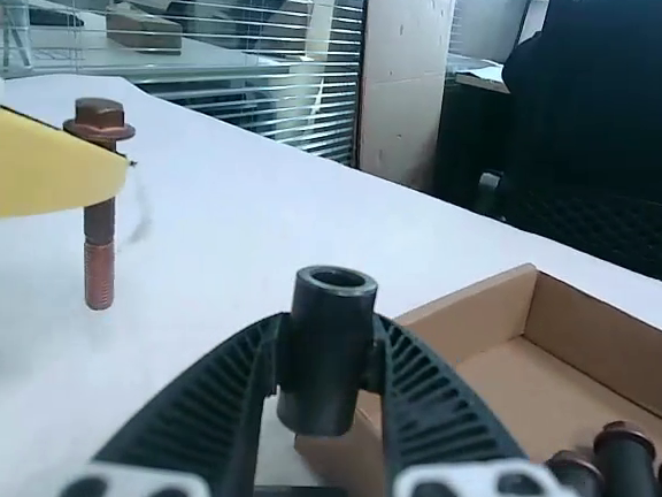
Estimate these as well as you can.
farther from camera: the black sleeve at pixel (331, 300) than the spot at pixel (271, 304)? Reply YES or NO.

NO

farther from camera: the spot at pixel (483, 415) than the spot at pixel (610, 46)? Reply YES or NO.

NO

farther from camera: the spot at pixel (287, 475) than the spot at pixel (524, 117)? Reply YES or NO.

NO

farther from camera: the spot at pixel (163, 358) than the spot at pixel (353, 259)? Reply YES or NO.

NO

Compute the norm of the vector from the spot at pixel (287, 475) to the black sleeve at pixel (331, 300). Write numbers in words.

eleven centimetres

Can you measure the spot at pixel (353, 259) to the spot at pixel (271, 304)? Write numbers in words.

seven centimetres

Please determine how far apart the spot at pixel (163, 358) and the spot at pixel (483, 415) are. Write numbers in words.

twenty centimetres

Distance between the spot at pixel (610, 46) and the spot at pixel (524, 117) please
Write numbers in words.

thirteen centimetres

